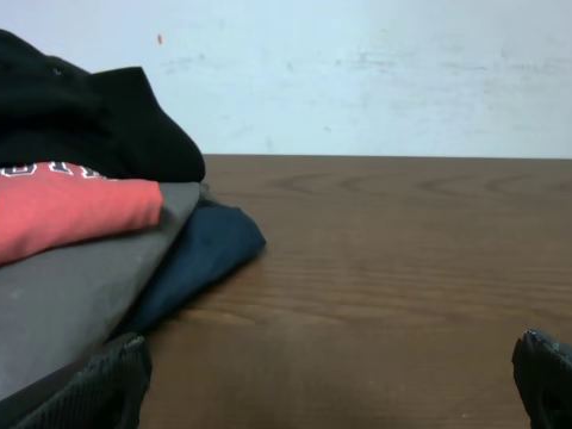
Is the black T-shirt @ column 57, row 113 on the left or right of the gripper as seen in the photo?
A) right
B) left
B) left

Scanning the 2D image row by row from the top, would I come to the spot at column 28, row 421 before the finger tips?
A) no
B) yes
A) no

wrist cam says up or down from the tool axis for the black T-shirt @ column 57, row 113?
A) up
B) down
A) up

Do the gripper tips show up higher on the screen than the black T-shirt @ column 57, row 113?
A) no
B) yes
A) no

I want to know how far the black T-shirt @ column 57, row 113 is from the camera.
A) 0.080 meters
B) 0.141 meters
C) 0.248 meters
C) 0.248 meters

